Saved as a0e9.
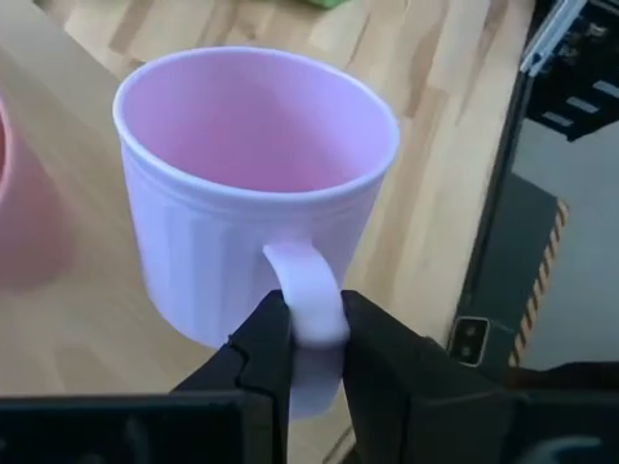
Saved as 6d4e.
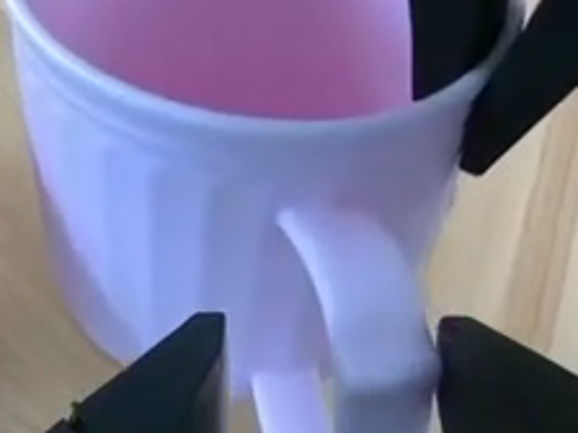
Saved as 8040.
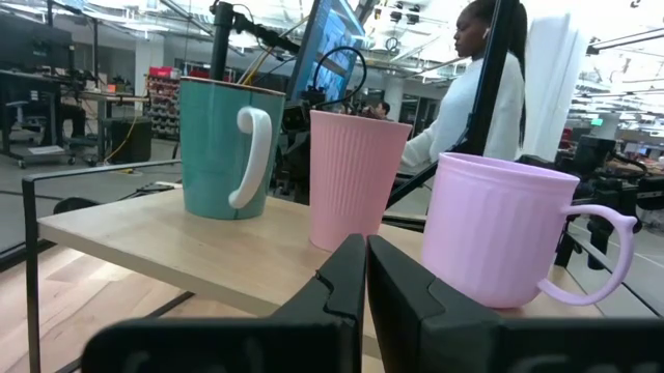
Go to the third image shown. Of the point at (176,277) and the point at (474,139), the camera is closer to the point at (176,277).
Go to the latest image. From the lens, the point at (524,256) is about 21.1 centimeters away.
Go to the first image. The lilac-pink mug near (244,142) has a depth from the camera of 16.9 centimeters.
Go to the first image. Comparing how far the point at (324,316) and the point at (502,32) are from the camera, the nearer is the point at (324,316).
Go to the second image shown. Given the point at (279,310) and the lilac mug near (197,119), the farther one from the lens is the point at (279,310).
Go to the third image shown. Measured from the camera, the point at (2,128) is 343.9 centimeters away.
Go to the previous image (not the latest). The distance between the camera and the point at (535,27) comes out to 11.1 centimeters.
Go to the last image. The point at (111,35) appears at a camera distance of 404.9 centimeters.
